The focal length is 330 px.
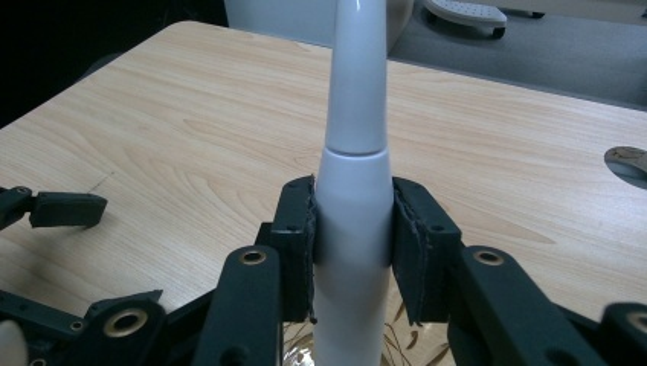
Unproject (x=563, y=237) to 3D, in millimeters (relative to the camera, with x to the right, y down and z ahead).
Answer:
(168, 37, 228)

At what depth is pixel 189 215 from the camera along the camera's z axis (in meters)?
0.25

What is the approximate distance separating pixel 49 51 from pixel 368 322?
1523 millimetres

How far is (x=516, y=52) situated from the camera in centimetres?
148.0

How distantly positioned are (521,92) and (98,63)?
59.96 inches

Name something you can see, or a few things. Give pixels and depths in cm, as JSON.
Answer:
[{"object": "disc", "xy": [629, 160], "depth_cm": 28.3}, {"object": "white tapered handle", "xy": [354, 176], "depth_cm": 8.5}]

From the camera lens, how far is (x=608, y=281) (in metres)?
0.21

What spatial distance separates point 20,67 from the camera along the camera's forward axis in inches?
43.54

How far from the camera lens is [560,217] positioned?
0.24 meters

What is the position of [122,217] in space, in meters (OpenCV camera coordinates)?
(-0.151, 0.025, 0.249)

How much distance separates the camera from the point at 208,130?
0.31 m

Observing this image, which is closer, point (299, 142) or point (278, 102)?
point (299, 142)

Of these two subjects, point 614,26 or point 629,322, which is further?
point 614,26

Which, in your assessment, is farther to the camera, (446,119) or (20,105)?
(20,105)

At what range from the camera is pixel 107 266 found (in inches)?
8.79

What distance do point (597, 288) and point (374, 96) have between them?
219 mm

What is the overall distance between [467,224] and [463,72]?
4.454 feet

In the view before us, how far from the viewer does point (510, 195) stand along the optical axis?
252mm
